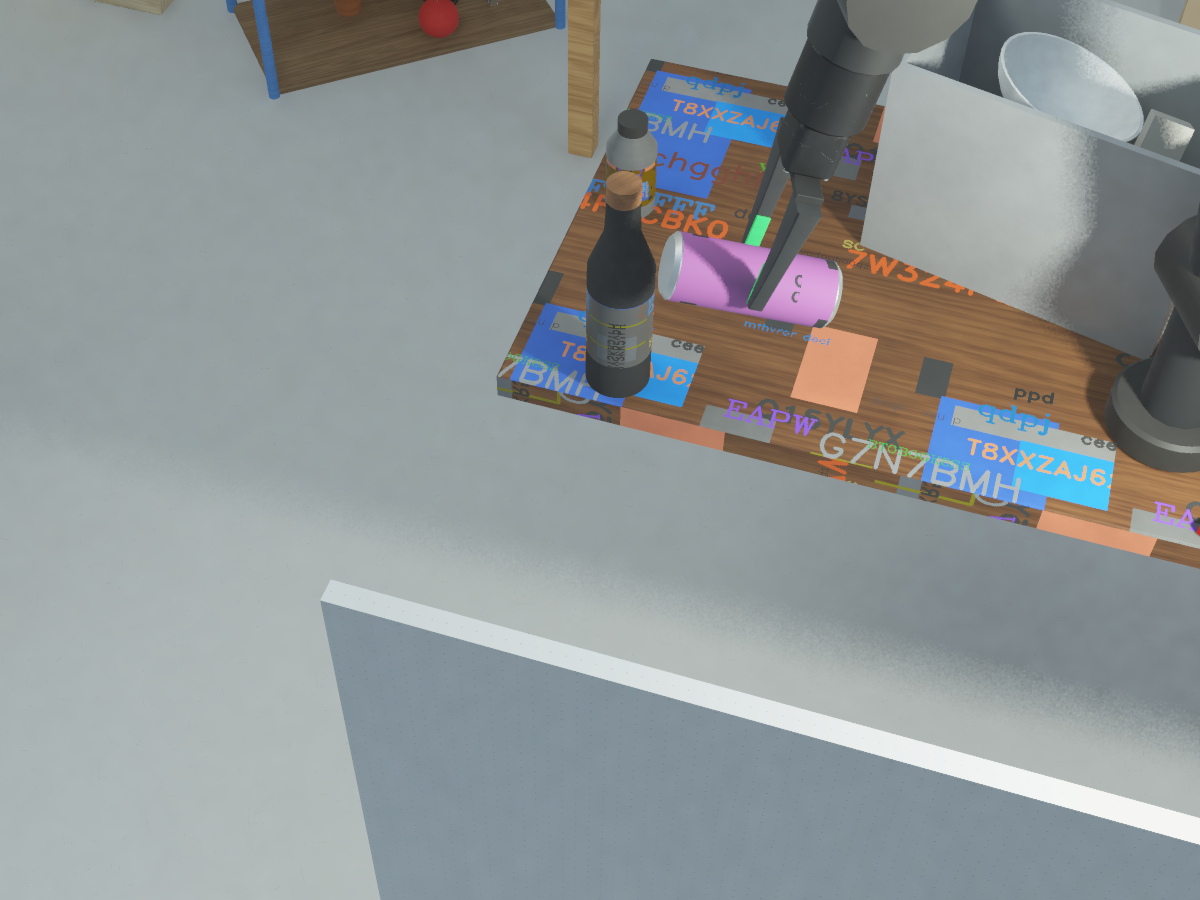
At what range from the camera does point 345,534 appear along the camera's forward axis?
247.6 cm

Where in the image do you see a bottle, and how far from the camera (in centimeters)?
(620, 295), 140.1 centimeters

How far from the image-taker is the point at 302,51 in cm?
322.5

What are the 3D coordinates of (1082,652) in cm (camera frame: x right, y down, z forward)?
(69.6, 29.2, 235.9)

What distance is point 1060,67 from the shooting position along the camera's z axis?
5.150 feet

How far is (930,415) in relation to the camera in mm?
1493

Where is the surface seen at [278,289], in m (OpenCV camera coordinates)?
(-0.553, -0.276, 2.813)

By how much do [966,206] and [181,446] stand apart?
57.86 inches

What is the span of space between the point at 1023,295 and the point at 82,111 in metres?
2.140

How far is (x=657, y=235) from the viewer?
1.644m

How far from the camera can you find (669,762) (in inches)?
48.83

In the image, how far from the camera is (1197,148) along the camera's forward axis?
158.5cm

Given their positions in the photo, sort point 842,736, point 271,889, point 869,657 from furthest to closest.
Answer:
1. point 869,657
2. point 271,889
3. point 842,736

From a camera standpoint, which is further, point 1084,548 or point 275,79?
point 275,79

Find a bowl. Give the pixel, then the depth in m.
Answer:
(1068, 84), 1.571 m

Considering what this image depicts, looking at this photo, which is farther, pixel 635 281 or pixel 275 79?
pixel 275 79

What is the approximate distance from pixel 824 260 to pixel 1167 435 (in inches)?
15.53

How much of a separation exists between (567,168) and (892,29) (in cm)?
201.8

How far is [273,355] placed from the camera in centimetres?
271.3
